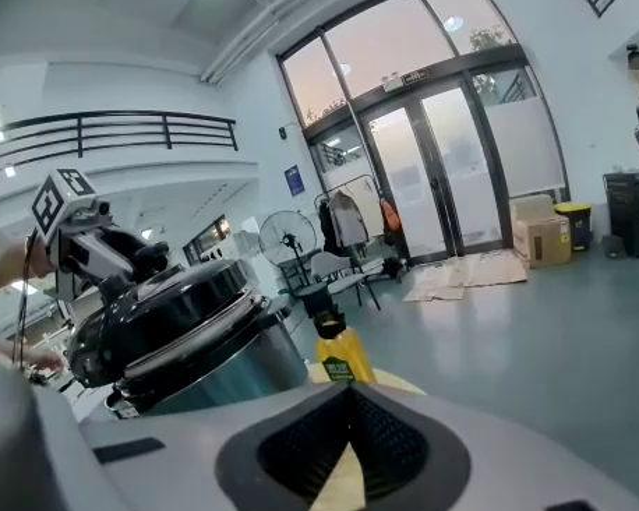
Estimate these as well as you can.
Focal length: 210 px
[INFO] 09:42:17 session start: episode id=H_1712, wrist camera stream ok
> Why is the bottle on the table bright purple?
It's yellow, not purple.
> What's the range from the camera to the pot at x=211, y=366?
18 cm
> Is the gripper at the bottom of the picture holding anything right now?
No, nothing in its jaws
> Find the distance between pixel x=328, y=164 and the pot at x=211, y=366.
360 cm
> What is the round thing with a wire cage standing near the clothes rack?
It is a large fan on a stand.
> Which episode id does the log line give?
The log gives the episode id as H_1712.
